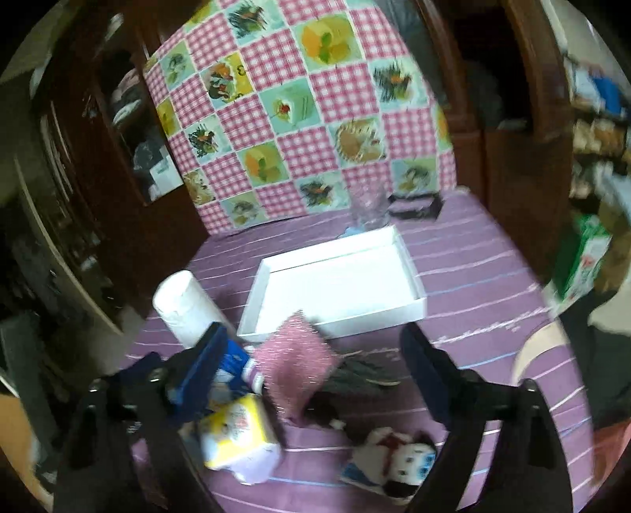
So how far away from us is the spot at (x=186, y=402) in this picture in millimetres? 65 millimetres
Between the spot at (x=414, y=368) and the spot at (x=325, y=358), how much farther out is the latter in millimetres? 116 millimetres
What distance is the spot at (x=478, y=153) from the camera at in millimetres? 474 millimetres
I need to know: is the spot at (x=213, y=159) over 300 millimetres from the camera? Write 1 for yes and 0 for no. 1
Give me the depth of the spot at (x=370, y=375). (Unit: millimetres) 227 millimetres
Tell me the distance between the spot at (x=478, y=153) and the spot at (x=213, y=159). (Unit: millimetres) 712 millimetres
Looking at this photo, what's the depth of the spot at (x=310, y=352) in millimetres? 218 millimetres
